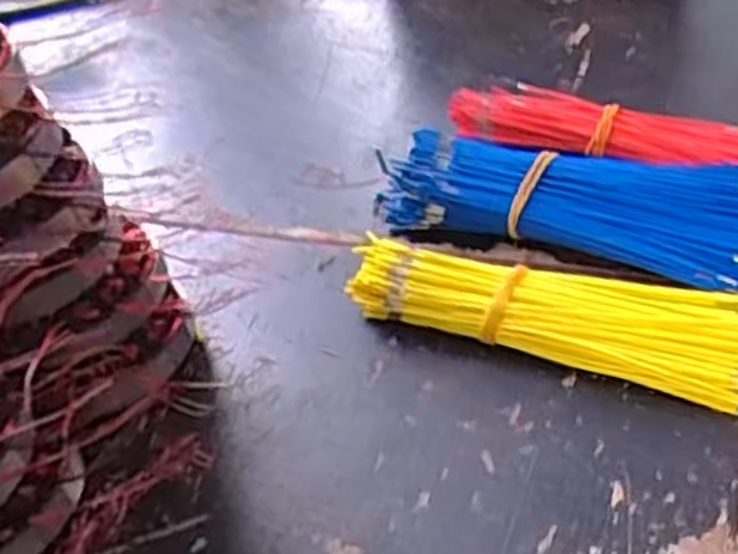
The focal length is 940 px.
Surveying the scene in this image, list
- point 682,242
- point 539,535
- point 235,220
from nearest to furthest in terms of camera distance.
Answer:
point 539,535 < point 682,242 < point 235,220

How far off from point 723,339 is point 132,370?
0.928 feet

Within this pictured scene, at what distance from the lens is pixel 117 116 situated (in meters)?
0.74

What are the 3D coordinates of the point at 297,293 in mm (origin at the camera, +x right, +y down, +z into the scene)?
(-37, 8, 552)

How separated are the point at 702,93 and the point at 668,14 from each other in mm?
90

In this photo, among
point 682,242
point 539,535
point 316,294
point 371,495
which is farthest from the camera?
point 316,294

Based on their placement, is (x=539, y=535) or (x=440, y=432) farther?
(x=440, y=432)

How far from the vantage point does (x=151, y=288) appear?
49.1cm

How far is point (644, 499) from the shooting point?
39.7 cm

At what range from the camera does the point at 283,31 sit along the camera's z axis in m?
0.83

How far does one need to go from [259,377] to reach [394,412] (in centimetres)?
7.8

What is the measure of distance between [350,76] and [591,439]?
0.40m

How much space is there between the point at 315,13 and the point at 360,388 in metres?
0.46

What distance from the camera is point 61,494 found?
0.45 m

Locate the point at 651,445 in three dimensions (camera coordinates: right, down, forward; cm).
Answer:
(12.8, 7.7, 41.6)

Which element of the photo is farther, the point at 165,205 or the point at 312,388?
the point at 165,205

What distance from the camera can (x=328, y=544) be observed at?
1.396 feet

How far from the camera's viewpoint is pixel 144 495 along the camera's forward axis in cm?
46.4

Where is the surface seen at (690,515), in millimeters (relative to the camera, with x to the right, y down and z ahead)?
(136, 102, 385)

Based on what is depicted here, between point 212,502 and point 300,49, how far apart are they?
0.44m

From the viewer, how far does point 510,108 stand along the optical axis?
2.049ft

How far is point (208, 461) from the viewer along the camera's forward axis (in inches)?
18.57

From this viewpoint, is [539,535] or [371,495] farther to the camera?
[371,495]
